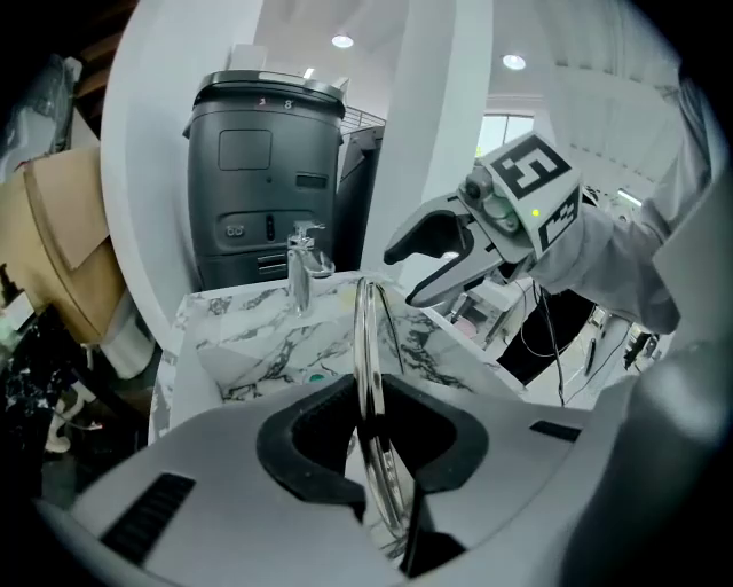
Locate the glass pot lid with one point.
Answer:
[368, 344]

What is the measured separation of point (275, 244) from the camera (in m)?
0.579

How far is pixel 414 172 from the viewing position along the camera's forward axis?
42.9cm

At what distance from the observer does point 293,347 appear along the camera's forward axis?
1.048 ft

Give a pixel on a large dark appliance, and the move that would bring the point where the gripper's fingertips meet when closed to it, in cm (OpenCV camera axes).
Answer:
(263, 171), offset (-32.8, -43.7, 32.6)

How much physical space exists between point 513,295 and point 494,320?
11.9 cm

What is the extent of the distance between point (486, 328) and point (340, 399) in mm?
716

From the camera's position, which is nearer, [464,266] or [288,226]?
[464,266]

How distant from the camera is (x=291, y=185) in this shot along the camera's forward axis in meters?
0.508

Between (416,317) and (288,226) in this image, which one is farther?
(288,226)

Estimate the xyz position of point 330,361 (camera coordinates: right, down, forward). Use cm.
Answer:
(-8.5, 16.9, 39.8)

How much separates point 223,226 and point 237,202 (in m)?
0.092

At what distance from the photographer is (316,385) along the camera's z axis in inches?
3.49

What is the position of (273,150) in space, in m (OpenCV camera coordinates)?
(-0.290, -0.446, 0.416)

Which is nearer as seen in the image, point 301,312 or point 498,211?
point 498,211

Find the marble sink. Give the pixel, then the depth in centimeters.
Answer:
(258, 344), 27.0 centimeters

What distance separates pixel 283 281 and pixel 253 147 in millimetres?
452

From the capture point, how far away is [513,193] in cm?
9.9

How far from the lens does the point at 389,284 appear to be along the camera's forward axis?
0.412 meters

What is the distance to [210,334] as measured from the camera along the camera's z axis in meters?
0.240
